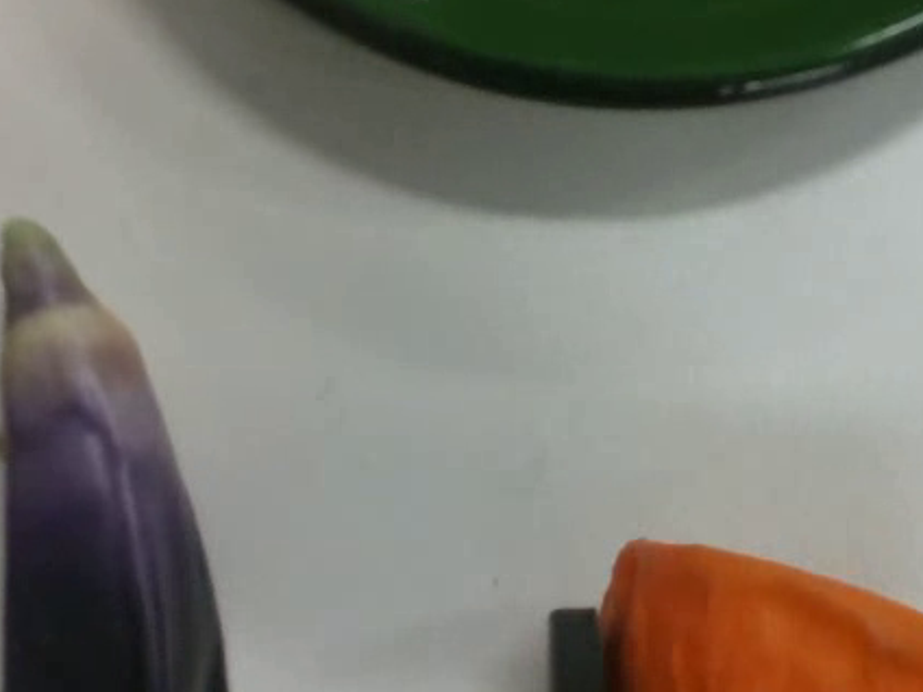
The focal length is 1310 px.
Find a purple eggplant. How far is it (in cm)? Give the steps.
Location: (99, 610)
Edge pixels: (4, 588), (211, 590)
Size in the image = sqrt((211 - 4)**2 + (590 - 588)**2) = 207 px
Real size ~ 3.6 cm
Distance = focal length * real size / size in the image = 1310 * 3.6 / 207 = 22.8 cm
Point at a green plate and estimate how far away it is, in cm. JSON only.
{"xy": [656, 3], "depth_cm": 26.0}
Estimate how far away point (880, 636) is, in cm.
15.8
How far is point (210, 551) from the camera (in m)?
0.252
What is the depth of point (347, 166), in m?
0.262
